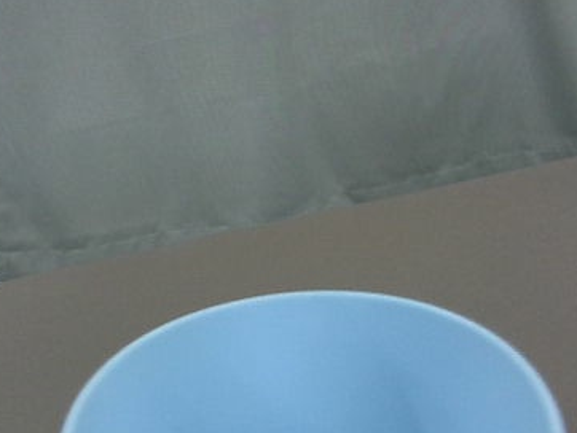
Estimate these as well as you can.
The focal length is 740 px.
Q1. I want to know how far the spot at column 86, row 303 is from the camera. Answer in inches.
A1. ~18.0 inches.

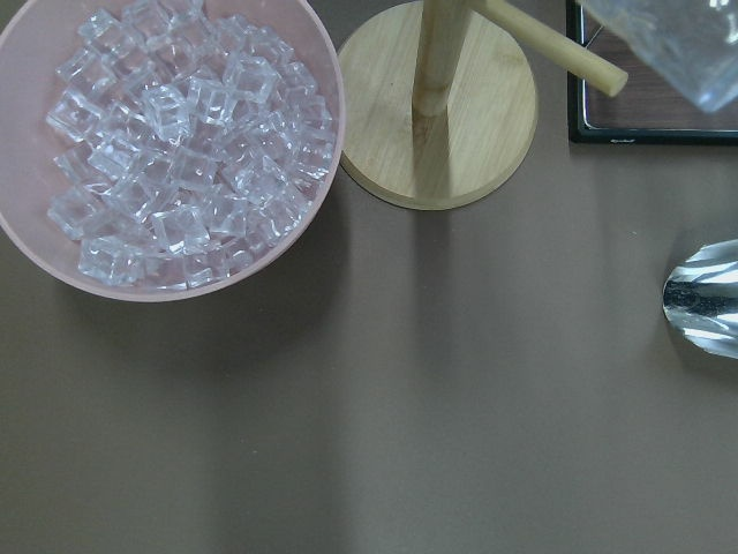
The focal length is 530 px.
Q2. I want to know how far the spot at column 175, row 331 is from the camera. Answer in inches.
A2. ~14.5 inches.

